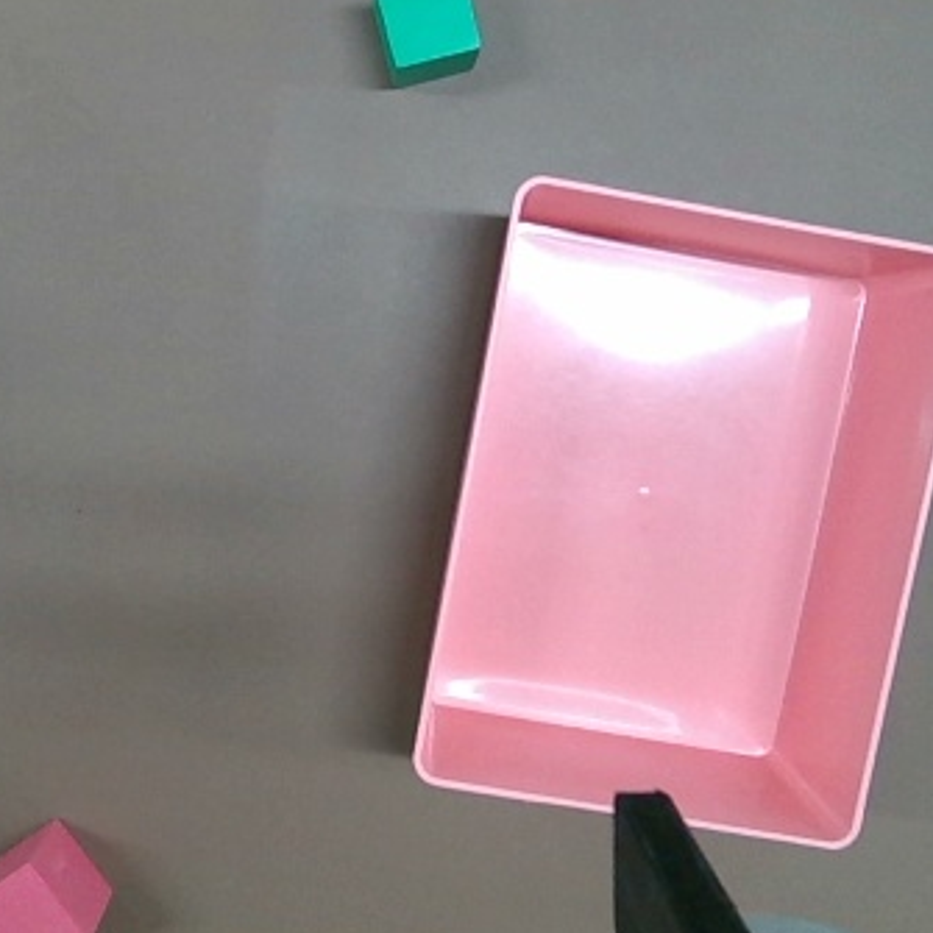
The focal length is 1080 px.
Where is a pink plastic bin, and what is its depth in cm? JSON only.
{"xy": [717, 388], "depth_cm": 64.5}
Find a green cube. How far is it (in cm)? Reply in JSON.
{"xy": [427, 23], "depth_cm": 58.2}
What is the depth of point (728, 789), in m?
0.609
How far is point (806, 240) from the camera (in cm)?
56.7
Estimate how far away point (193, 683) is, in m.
0.659
